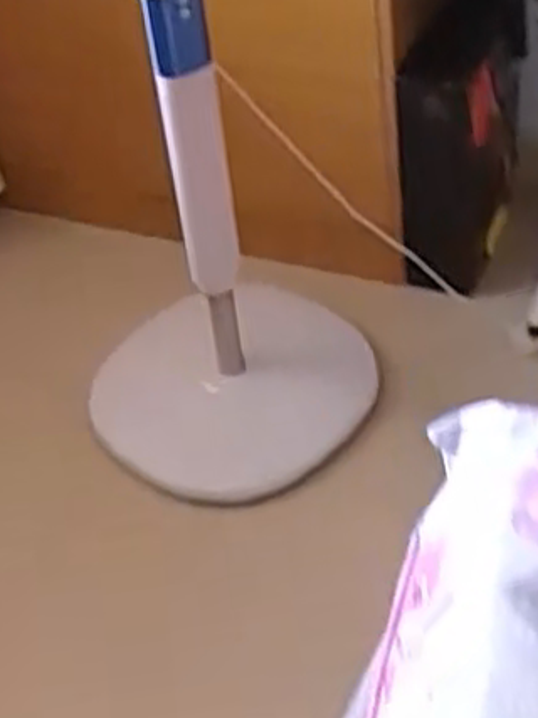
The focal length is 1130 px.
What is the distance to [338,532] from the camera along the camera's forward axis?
8.190 ft

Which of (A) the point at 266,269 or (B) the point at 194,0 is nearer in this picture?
(B) the point at 194,0

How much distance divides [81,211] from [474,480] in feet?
3.712

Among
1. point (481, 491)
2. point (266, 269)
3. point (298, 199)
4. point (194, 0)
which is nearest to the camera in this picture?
point (481, 491)

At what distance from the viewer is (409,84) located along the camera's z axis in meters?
1.492

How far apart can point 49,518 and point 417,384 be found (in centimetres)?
77.2

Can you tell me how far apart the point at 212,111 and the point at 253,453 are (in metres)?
0.499

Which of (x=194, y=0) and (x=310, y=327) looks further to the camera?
(x=310, y=327)

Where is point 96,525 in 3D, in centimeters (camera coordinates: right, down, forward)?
(-31.1, 29.5, 218.8)

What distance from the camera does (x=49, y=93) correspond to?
1.750 meters

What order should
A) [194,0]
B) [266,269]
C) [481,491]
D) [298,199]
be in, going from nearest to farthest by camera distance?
[481,491]
[194,0]
[298,199]
[266,269]

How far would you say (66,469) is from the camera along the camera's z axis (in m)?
2.153

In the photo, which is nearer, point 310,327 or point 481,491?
point 481,491

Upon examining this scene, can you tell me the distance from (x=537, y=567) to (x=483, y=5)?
3.331 ft

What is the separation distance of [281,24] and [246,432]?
56.8 centimetres

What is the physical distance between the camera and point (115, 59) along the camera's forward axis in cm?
164.0

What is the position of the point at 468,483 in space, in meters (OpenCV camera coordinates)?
(0.166, 0.101, 0.953)

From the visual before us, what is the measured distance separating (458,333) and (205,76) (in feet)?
2.239

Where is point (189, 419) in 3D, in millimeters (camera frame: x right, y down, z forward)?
(-107, 78, 1603)

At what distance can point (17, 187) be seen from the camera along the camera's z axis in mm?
1904

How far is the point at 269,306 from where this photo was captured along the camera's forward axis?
5.483 feet

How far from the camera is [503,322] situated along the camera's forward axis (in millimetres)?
1694

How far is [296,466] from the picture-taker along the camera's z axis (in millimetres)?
1563
